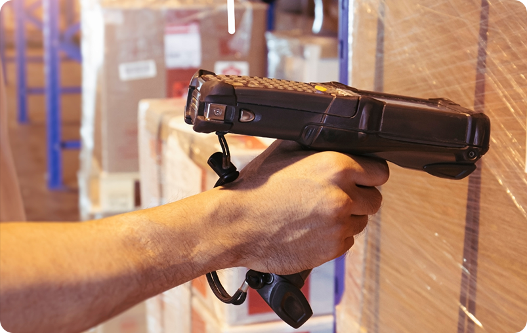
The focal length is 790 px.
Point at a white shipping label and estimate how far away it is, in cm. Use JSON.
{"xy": [182, 46], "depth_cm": 236.8}
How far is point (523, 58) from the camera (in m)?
0.91
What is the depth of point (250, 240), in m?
0.94
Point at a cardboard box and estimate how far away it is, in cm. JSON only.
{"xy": [155, 145], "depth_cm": 174.8}
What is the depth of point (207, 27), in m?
2.40
